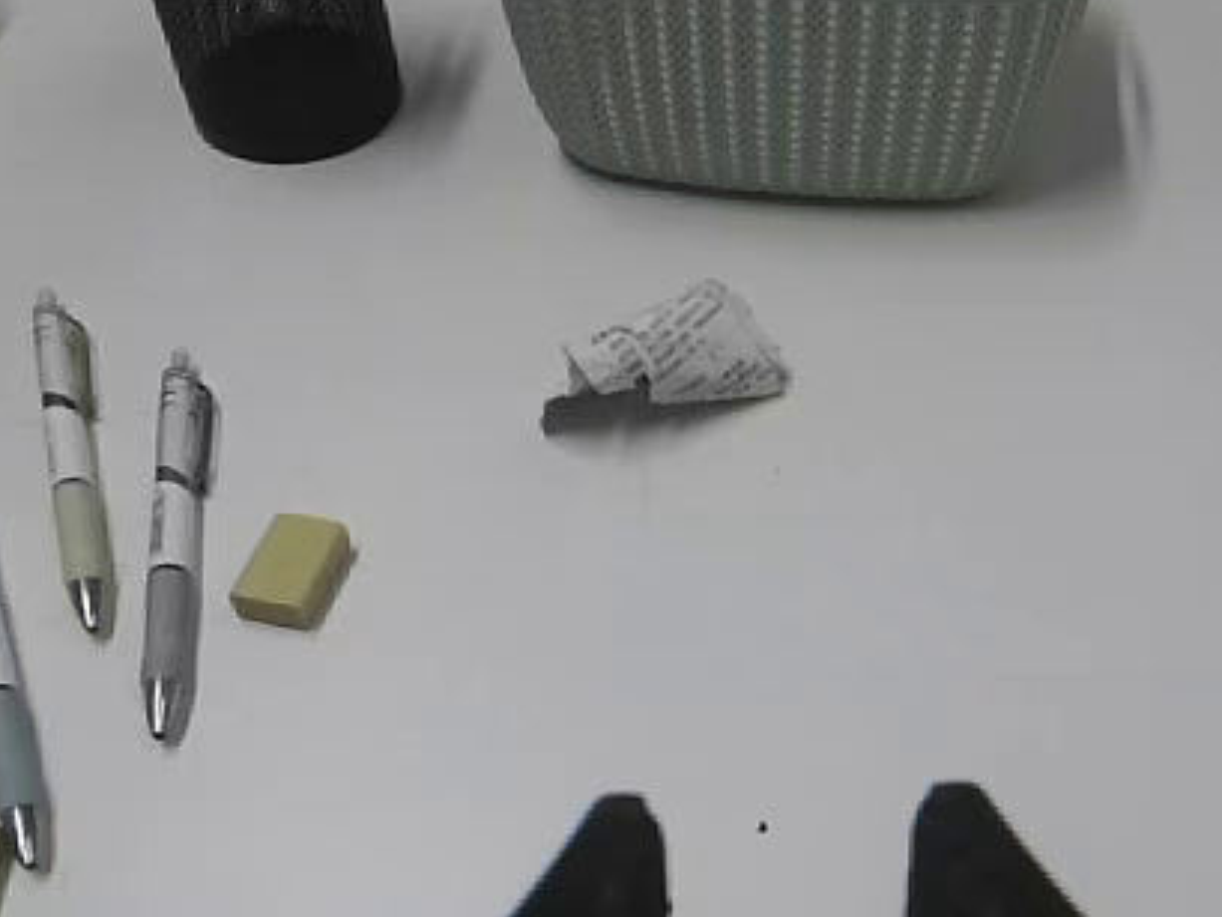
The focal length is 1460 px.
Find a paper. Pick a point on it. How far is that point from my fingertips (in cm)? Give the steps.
Where the fingertips would meet: at (795, 910), depth ≈ 12.1 cm
Paper: at (694, 344), depth ≈ 44.0 cm
Forward = object depth - fingertip depth = 44.0 - 12.1 = 31.9 cm
Right of the fingertips ≈ -3.3 cm
Down from the fingertips ≈ -10.3 cm
Total distance = √(forward² + right² + down²) = √(31.9² + (-3.3)² + (-10.3)²) = 33.7 cm
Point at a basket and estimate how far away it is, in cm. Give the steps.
Position in the image: (766, 67)
Opposite edges: (524, 70), (1053, 70)
Size in pixels = 1053 - 524 = 529 px
Real size ≈ 17.3 cm
Depth = focal length × real size / size in pixels = 1460 × 17.3 / 529 = 47.7 cm
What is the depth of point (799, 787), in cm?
37.0
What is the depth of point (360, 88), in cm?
51.7
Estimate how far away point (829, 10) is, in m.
0.439
